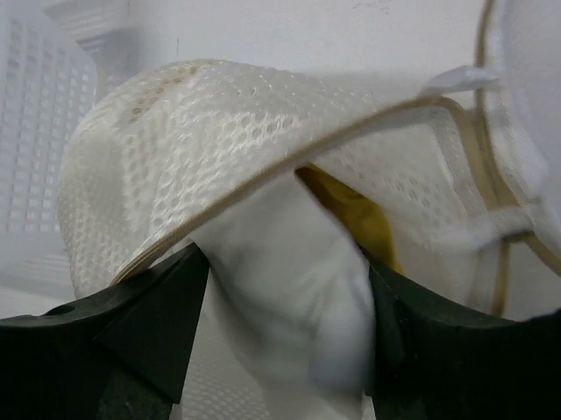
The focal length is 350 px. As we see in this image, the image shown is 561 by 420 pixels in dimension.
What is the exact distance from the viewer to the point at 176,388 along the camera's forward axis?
109 mm

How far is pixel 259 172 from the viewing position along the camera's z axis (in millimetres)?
109

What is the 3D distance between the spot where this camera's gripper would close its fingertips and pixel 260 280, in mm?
30

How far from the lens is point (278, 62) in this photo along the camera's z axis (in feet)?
0.858

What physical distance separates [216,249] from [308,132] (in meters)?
0.055

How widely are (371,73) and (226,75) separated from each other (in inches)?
5.27

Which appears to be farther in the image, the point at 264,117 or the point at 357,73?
the point at 357,73

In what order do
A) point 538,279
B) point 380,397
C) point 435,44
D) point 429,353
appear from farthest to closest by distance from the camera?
point 435,44 → point 538,279 → point 380,397 → point 429,353

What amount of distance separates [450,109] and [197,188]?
167 millimetres

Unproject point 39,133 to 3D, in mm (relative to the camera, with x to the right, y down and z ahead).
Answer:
(-199, -60, 274)

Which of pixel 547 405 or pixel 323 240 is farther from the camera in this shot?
pixel 323 240

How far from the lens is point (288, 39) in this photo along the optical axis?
0.851 feet

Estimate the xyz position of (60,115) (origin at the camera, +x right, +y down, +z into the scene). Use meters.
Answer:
(-0.198, -0.080, 0.296)

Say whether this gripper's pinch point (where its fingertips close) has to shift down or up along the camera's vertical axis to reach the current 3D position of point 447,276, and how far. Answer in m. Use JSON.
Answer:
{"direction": "down", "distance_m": 0.021}

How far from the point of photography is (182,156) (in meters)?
0.121

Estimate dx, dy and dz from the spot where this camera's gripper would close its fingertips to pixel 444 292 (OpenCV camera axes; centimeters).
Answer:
(9.5, 3.0, 4.7)

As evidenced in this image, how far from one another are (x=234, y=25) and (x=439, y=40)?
0.162m

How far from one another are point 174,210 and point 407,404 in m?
0.086

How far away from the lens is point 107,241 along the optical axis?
0.139m

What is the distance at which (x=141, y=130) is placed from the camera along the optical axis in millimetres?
131

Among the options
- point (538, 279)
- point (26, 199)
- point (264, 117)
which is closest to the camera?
point (264, 117)

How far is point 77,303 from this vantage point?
83mm

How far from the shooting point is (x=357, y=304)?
0.108 meters

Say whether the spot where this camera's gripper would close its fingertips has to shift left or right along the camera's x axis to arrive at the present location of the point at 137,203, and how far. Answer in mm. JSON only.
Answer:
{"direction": "left", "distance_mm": 50}

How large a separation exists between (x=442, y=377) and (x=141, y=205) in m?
0.109

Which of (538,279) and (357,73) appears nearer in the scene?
(538,279)

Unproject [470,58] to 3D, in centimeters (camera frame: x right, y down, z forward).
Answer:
(11.0, -9.0, 20.5)
